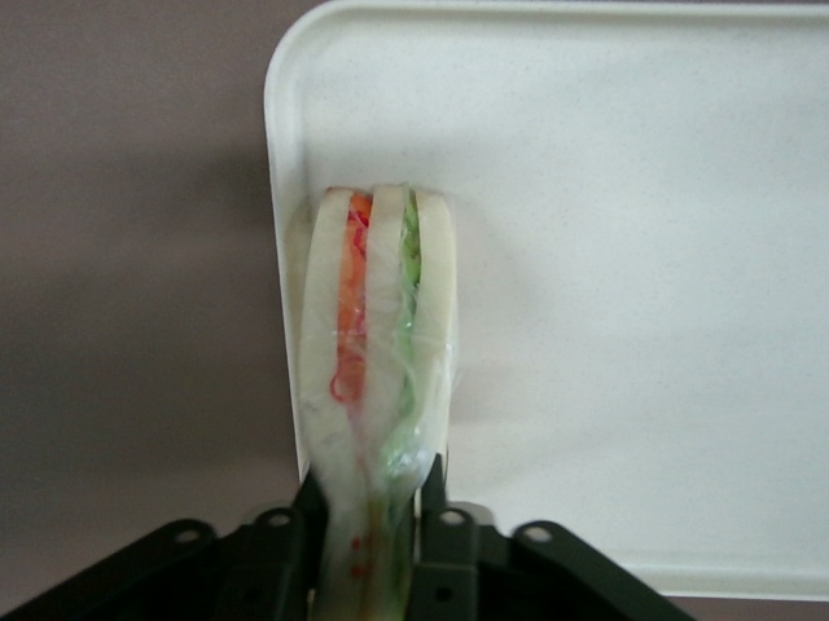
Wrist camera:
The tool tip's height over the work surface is 7.0 cm.
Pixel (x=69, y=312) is 0.0 cm above the work surface.
